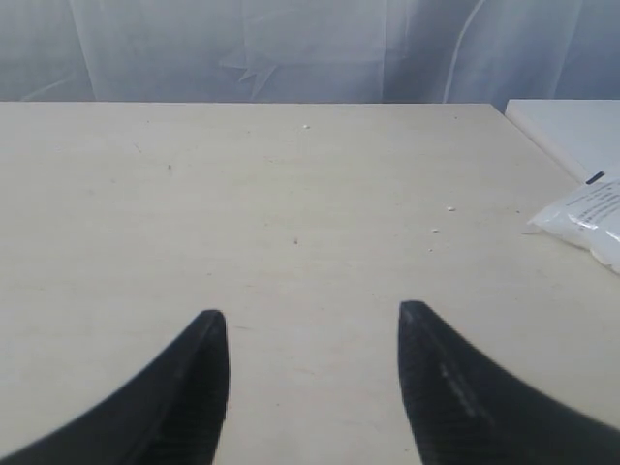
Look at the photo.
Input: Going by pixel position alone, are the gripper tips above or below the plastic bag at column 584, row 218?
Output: below
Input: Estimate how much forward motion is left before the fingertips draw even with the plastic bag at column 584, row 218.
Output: about 25.2 centimetres
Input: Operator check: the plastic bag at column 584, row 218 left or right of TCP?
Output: right
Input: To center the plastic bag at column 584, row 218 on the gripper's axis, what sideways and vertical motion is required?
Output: right by 21.9 centimetres and down by 6.5 centimetres
